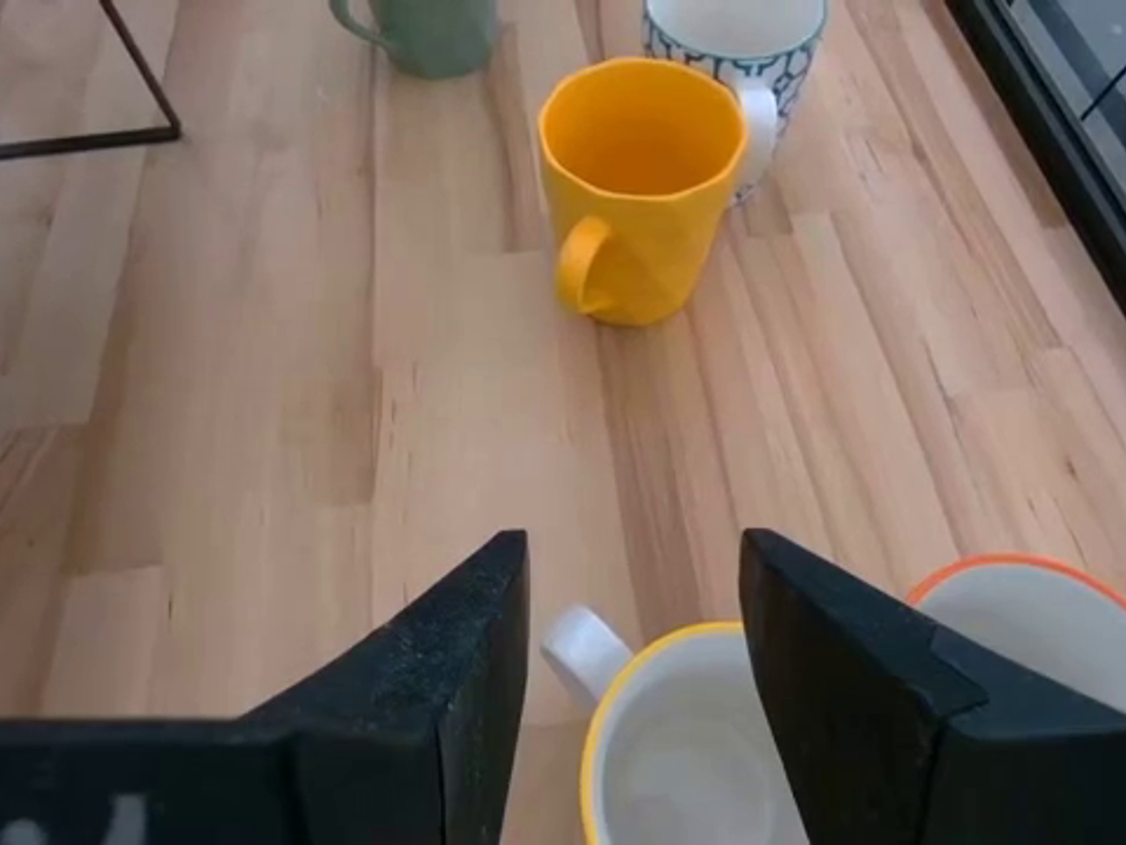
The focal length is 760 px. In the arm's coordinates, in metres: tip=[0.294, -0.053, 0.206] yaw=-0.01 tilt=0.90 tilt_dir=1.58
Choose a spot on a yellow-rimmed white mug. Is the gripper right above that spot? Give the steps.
Yellow-rimmed white mug: at (683, 775)
Spot straight below the gripper: (623, 707)
Offset right in the picture ≈ 0.023 m
Offset up in the picture ≈ -0.009 m
Picture right, in the arm's axes = (cos(yaw), sin(yaw)) = (cos(-0.01), sin(-0.01)) = (1.000, -0.010)
Picture up, in the arm's axes = (-sin(yaw), cos(yaw)) = (0.010, 1.000)
Move = offset right * picture right + offset up * picture up = 0.023 * (1.000, -0.010) + (-0.009) * (0.010, 1.000) = (0.023, -0.009) m
Goal = tip + move = (0.294, -0.053) + (0.023, -0.009) = (0.317, -0.062) m
Distance to move = sqrt(0.023^2 + (-0.009)^2) = 0.025 m
Lined up (within 0.02 m)? 0.025 >= 0.02, so no
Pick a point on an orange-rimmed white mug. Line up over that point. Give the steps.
Orange-rimmed white mug: at (1028, 606)
Spot straight below the gripper: (623, 707)
Offset right in the picture ≈ 0.124 m
Offset up in the picture ≈ 0.031 m
Picture right, in the arm's axes = (cos(yaw), sin(yaw)) = (cos(-0.01), sin(-0.01)) = (1.000, -0.010)
Picture up, in the arm's axes = (-sin(yaw), cos(yaw)) = (0.010, 1.000)
Move = offset right * picture right + offset up * picture up = 0.124 * (1.000, -0.010) + 0.031 * (0.010, 1.000) = (0.124, 0.030) m
Goal = tip + move = (0.294, -0.053) + (0.124, 0.030) = (0.418, -0.023) m
Distance to move = sqrt(0.124^2 + 0.030^2) = 0.128 m
Lined up to begin with (within 0.02 m)? 0.128 >= 0.02, so no
